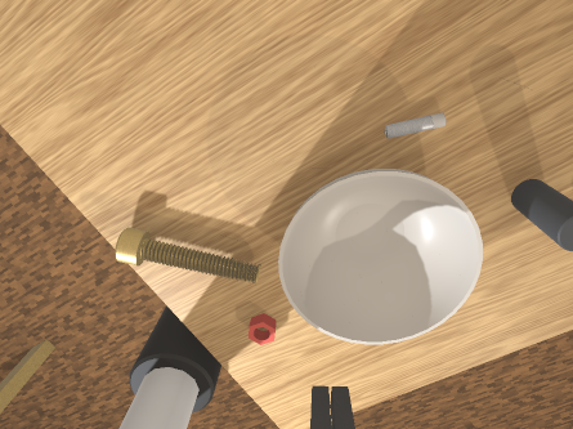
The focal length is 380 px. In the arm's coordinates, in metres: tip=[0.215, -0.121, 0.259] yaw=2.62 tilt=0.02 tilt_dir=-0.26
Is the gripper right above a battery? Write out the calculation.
Battery: at (415, 125)
Spot straight below the gripper: (321, 196)
Error right in the image ≈ 0.069 m
Error up in the image ≈ 0.052 m
Image right, in the arm's axes = (cos(yaw), sin(yaw)) = (cos(2.62), sin(2.62)) = (-0.867, 0.498)
Image up, in the arm's axes = (-sin(yaw), cos(yaw)) = (-0.498, -0.867)
Move = error right × image right + error up × image up = 0.069 × (-0.867, 0.498) + 0.052 × (-0.498, -0.867) = (-0.086, -0.011) m
Target = tip + move = (0.215, -0.121) + (-0.086, -0.011) = (0.129, -0.132) m
Distance to move = √((-0.086)² + (-0.011)²) = 0.087 m
Lined up (within 0.02 m)? 0.087 ≥ 0.02, so no
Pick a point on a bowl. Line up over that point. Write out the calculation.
Bowl: at (380, 257)
Spot straight below the gripper: (321, 196)
Error right in the image ≈ 0.056 m
Error up in the image ≈ -0.068 m
Image right, in the arm's axes = (cos(yaw), sin(yaw)) = (cos(2.62), sin(2.62)) = (-0.867, 0.498)
Image up, in the arm's axes = (-sin(yaw), cos(yaw)) = (-0.498, -0.867)
Move = error right × image right + error up × image up = 0.056 × (-0.867, 0.498) + (-0.068) × (-0.498, -0.867) = (-0.015, 0.087) m
Target = tip + move = (0.215, -0.121) + (-0.015, 0.087) = (0.200, -0.034) m
Distance to move = √((-0.015)² + 0.087²) = 0.088 m
Lined up to begin with (within 0.02 m)? 0.088 ≥ 0.02, so no
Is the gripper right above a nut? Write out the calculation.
Nut: at (260, 334)
Spot straight below the gripper: (321, 196)
Error right in the image ≈ -0.055 m
Error up in the image ≈ -0.161 m
Image right, in the arm's axes = (cos(yaw), sin(yaw)) = (cos(2.62), sin(2.62)) = (-0.867, 0.498)
Image up, in the arm's axes = (-sin(yaw), cos(yaw)) = (-0.498, -0.867)
Move = error right × image right + error up × image up = -0.055 × (-0.867, 0.498) + (-0.161) × (-0.498, -0.867) = (0.128, 0.112) m
Target = tip + move = (0.215, -0.121) + (0.128, 0.112) = (0.343, -0.009) m
Distance to move = √(0.128² + 0.112²) = 0.170 m
Lined up (within 0.02 m)? 0.170 ≥ 0.02, so no
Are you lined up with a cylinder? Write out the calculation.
Cylinder: at (556, 215)
Spot straight below the gripper: (321, 196)
Error right in the image ≈ 0.162 m
Error up in the image ≈ 0.002 m
Image right, in the arm's axes = (cos(yaw), sin(yaw)) = (cos(2.62), sin(2.62)) = (-0.867, 0.498)
Image up, in the arm's axes = (-sin(yaw), cos(yaw)) = (-0.498, -0.867)
Move = error right × image right + error up × image up = 0.162 × (-0.867, 0.498) + 0.002 × (-0.498, -0.867) = (-0.141, 0.079) m
Target = tip + move = (0.215, -0.121) + (-0.141, 0.079) = (0.074, -0.042) m
Distance to move = √((-0.141)² + 0.079²) = 0.162 m
Lined up (within 0.02 m)? 0.162 ≥ 0.02, so no
